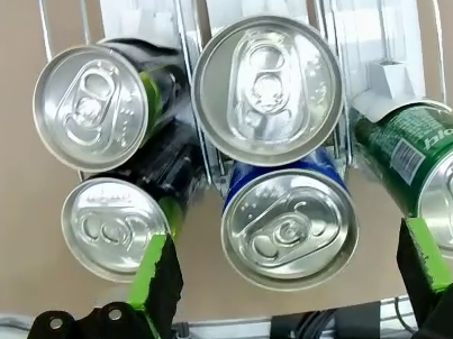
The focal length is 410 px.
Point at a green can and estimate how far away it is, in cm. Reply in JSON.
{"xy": [450, 174], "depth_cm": 14.0}
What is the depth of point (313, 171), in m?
0.142
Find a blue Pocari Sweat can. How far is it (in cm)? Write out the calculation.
Pixel: (290, 226)
Edge pixels: (221, 233), (354, 211)
Span in the image = √((354 - 221)² + (233 - 211)²) = 135 px
Real span ≈ 5.0 cm
Distance = focal length · real span / span in the image = 410 · 5.0 / 135 = 15.2 cm
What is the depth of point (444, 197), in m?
0.141
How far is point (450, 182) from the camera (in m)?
0.140
